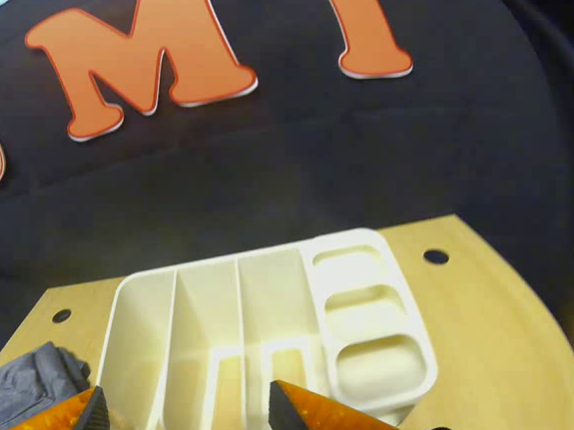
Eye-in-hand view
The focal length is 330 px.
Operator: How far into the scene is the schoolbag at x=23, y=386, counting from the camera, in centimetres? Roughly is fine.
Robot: 32cm.
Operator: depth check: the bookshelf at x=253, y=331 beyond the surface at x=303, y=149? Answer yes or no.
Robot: No.
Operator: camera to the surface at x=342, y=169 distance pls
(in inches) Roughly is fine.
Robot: 24in.
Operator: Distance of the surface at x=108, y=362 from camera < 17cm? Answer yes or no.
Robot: No.
